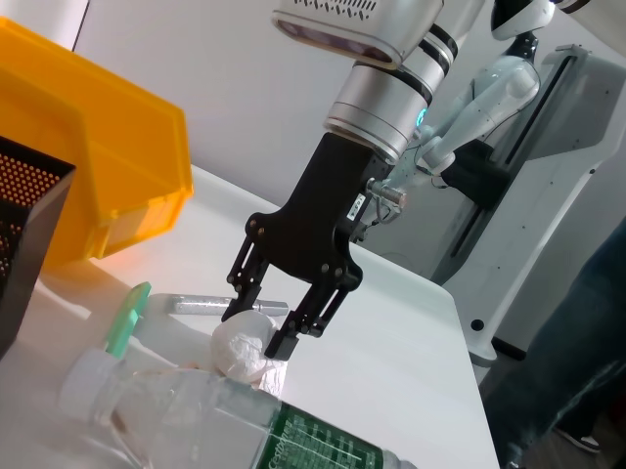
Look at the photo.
How far into the scene is the surface at <163, 317>, counting from the camera?
Roughly 0.42m.
Camera distance of the surface at <454, 166>?
Roughly 1.84m.
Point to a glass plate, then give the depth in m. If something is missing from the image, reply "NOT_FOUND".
NOT_FOUND
